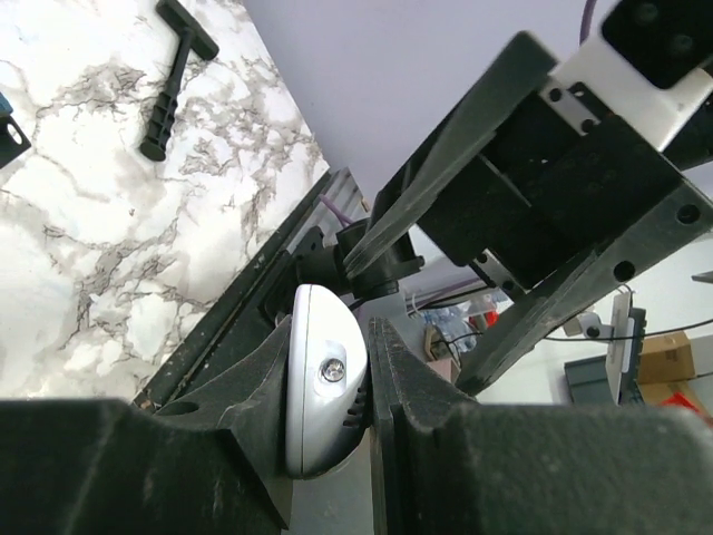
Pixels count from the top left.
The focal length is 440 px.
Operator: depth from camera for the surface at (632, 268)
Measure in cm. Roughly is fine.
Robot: 18 cm
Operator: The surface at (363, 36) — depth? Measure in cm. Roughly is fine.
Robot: 66 cm
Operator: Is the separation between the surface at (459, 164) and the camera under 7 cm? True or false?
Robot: False
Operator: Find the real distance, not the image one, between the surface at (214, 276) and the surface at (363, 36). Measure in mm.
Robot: 456 mm
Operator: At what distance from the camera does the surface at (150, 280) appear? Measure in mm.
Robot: 355 mm
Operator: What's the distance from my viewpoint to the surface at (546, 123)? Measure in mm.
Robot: 195 mm
